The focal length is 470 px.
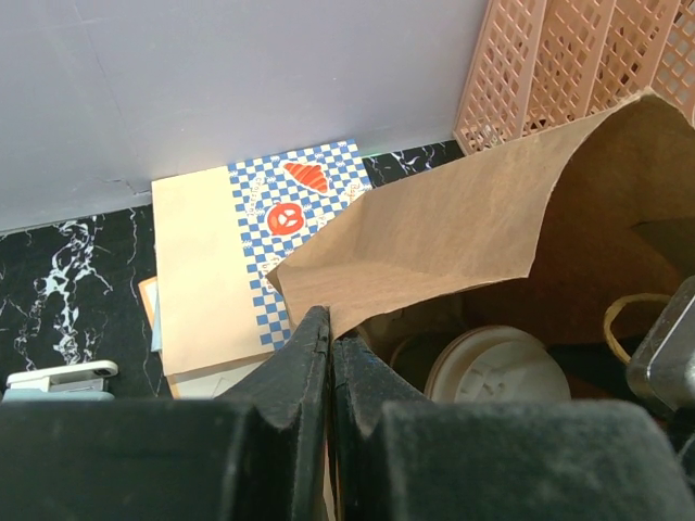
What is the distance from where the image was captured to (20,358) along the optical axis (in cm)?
49.9

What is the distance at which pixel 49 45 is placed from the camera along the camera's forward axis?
0.446m

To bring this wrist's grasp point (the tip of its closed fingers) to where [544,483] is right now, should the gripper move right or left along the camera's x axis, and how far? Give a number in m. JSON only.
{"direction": "right", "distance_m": 0.018}

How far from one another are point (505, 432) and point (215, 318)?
1.649 ft

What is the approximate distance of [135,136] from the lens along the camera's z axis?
55.6cm

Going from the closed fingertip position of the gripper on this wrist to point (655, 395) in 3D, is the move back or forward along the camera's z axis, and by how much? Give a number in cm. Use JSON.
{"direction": "back", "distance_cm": 3.2}

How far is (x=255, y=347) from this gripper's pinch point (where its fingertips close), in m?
0.362

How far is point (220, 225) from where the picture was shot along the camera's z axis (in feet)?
1.898

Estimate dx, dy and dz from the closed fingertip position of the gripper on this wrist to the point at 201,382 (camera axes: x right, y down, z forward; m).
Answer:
(-0.147, 0.109, 0.338)

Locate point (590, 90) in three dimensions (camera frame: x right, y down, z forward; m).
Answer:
(0.277, -0.194, 0.540)

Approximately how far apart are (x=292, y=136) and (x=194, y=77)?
0.150 meters

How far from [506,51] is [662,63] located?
9.66 inches

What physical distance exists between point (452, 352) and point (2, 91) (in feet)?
1.678

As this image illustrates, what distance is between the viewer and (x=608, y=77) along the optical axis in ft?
2.031

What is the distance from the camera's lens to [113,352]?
508mm

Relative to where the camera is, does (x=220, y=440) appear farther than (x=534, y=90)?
No

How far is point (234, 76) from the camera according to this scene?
53.2cm

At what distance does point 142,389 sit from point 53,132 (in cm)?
30.6

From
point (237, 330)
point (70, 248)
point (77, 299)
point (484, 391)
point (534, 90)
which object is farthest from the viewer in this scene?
point (534, 90)

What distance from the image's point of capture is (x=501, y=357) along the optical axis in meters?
0.266

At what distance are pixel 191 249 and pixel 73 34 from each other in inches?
9.73

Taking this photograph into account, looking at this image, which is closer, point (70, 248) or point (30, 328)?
point (30, 328)

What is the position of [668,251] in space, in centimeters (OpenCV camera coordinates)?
(11.8, -0.3, 17.4)

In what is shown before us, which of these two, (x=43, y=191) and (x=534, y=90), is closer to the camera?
(x=43, y=191)

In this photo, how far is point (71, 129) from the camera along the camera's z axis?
0.524 m

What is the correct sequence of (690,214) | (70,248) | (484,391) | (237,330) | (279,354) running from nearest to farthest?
1. (279,354)
2. (690,214)
3. (484,391)
4. (237,330)
5. (70,248)

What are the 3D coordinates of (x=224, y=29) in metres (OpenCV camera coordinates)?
(-0.129, -0.240, 0.486)
